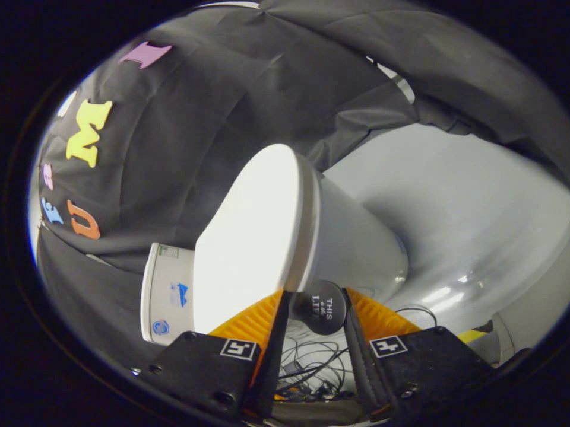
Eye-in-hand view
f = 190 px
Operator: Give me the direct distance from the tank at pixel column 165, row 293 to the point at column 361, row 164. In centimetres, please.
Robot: about 90 cm
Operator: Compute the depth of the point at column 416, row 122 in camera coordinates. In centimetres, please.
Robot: about 56 cm
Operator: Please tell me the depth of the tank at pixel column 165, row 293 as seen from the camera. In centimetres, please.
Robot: about 40 cm
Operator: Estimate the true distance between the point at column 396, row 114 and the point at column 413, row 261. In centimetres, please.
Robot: about 67 cm
